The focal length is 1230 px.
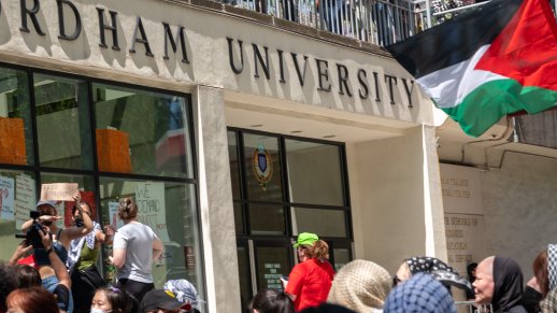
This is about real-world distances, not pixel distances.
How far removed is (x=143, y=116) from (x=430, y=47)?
3735mm

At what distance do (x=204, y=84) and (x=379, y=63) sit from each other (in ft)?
13.1

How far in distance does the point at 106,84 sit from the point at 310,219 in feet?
19.4

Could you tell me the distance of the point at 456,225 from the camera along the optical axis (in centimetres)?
2094

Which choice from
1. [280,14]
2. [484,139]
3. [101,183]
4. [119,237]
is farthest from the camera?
[484,139]

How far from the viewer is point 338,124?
1784 centimetres

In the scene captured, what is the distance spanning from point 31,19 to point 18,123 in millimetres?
1083

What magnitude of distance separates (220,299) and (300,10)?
4.55 meters

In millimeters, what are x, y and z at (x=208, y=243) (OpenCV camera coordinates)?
(-823, 1018, 14382)

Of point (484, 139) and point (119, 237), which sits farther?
point (484, 139)

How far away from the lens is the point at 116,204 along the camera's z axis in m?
13.8

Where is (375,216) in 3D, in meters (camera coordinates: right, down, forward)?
(1.54, 0.95, 19.45)

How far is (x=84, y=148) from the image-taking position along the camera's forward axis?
13.5 metres

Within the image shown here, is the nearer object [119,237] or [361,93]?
[119,237]

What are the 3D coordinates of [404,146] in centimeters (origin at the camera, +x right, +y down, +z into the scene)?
(196, -15, 1904)

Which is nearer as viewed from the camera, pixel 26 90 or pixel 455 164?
pixel 26 90

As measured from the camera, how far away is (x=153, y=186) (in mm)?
14247

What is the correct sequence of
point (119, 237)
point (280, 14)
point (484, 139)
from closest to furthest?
1. point (119, 237)
2. point (280, 14)
3. point (484, 139)

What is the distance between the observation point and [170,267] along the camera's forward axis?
14118mm

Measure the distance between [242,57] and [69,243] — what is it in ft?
15.9

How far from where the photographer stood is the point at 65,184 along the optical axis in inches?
482

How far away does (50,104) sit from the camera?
13049 millimetres

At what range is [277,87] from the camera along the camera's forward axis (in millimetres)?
15739
